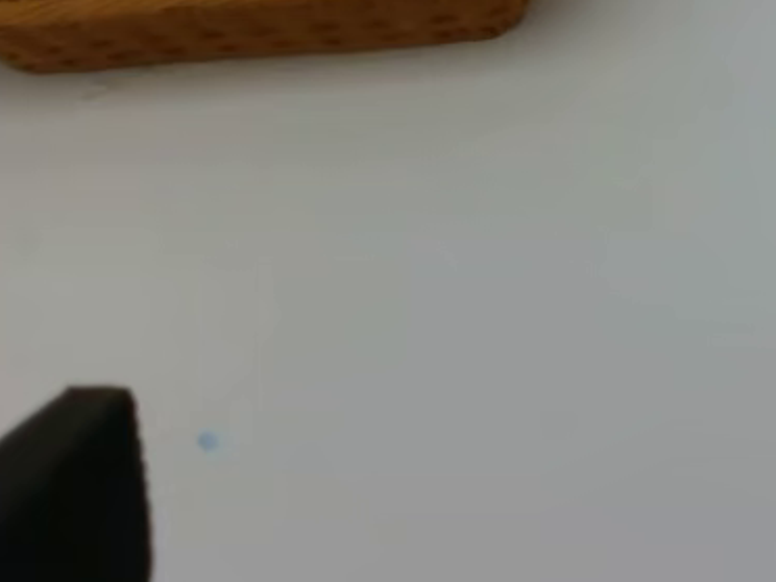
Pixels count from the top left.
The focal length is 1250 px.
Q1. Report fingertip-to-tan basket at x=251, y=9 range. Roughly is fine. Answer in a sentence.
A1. From the end effector fingertips to the tan basket it is 0.42 metres.

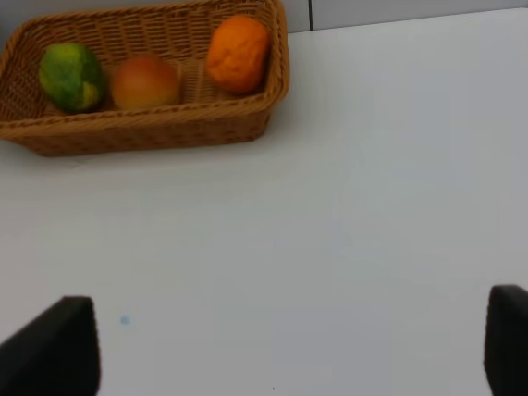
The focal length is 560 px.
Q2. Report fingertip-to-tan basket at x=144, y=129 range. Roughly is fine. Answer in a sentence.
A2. From the end effector fingertips to the tan basket at x=144, y=129 it is 0.42 metres.

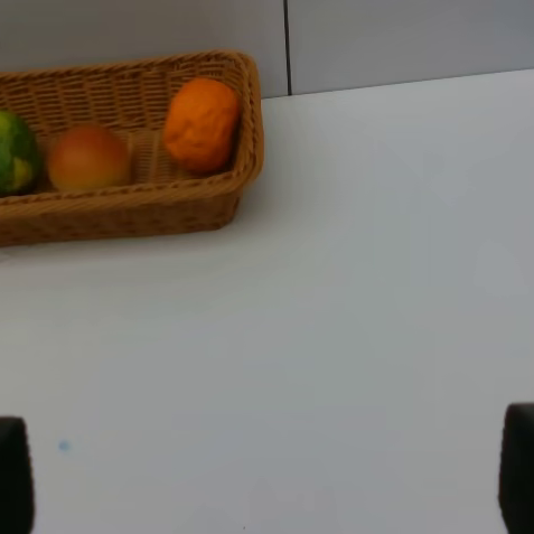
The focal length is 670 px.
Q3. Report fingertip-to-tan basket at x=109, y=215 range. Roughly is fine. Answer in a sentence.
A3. From the end effector fingertips to the tan basket it is 0.42 metres.

